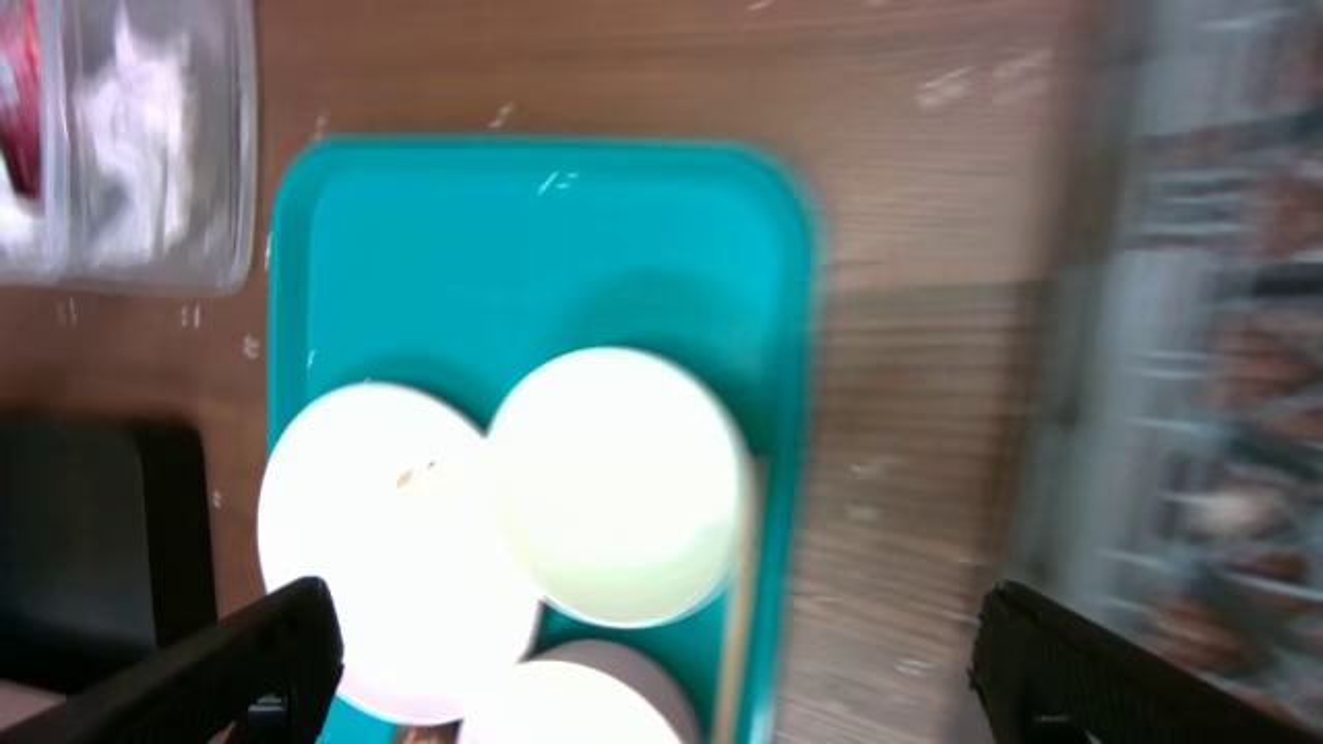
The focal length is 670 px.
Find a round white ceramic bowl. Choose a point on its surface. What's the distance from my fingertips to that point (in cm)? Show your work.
Where the fingertips would meet: pixel (654, 615), depth ≈ 9.5 cm
Round white ceramic bowl: pixel (623, 466), depth ≈ 28.1 cm
Forward = object depth − fingertip depth = 28.1 − 9.5 = 18.6 cm
Right of the fingertips ≈ -1.3 cm
Down from the fingertips ≈ 0.6 cm
Straight-line distance = √(forward² + right² + down²) = √(18.6² + (-1.3)² + 0.6²) = 18.7 cm
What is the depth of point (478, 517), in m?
0.36
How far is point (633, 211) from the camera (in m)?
0.32
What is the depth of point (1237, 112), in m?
0.24
